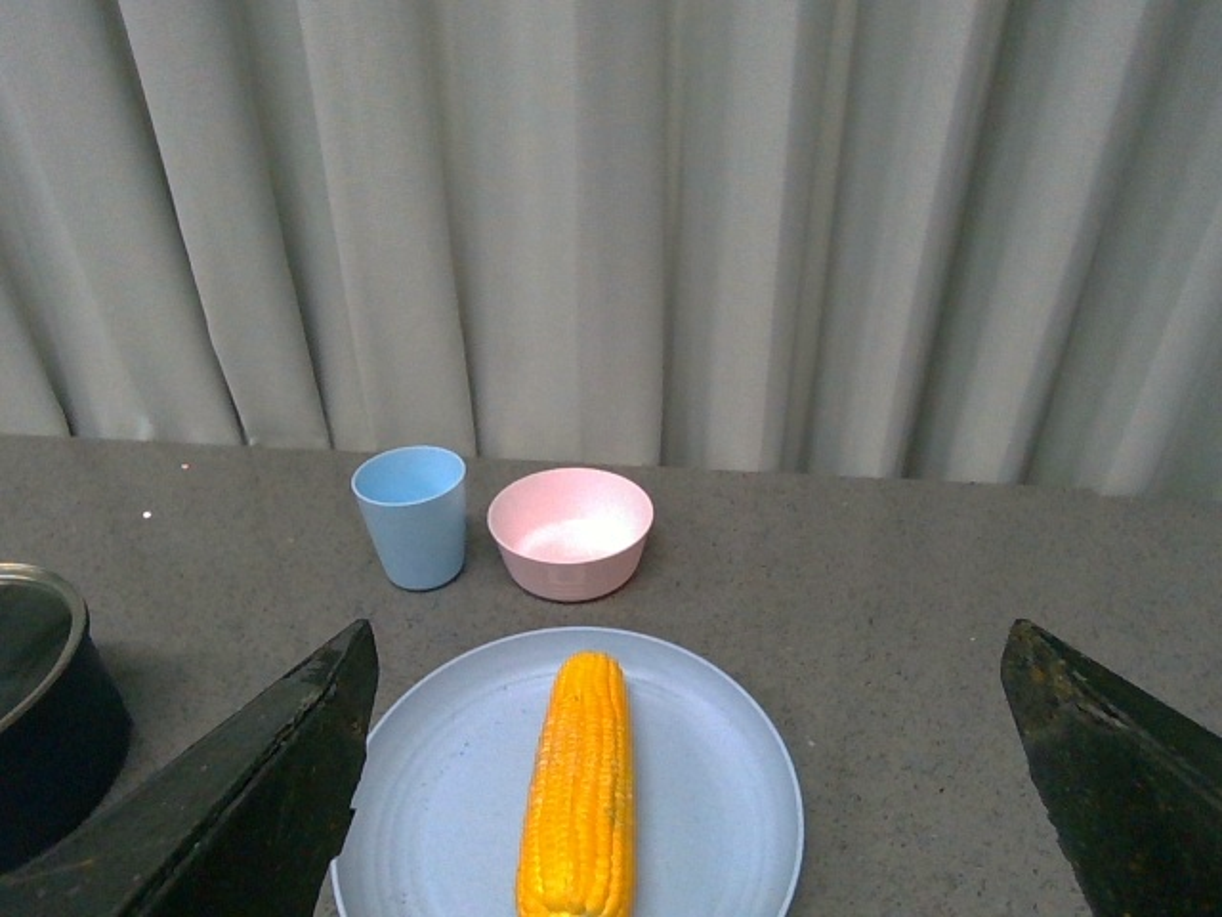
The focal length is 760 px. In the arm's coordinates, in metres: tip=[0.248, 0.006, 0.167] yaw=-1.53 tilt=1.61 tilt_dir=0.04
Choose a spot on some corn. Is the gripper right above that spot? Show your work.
Corn: at (577, 784)
Where the gripper would land: below the picture
Offset right in the picture ≈ -0.031 m
Offset up in the picture ≈ 0.163 m
Picture right, in the arm's axes = (cos(yaw), sin(yaw)) = (cos(-1.53), sin(-1.53)) = (0.041, -0.999)
Picture up, in the arm's axes = (-sin(yaw), cos(yaw)) = (0.999, 0.041)
Move = offset right × picture right + offset up × picture up = -0.031 × (0.041, -0.999) + 0.163 × (0.999, 0.041) = (0.162, 0.038) m
Goal = tip + move = (0.248, 0.006) + (0.162, 0.038) = (0.410, 0.044) m
Length of the move = √(0.162² + 0.038²) = 0.166 m
Lined up (within 0.02 m)? 0.166 ≥ 0.02, so no
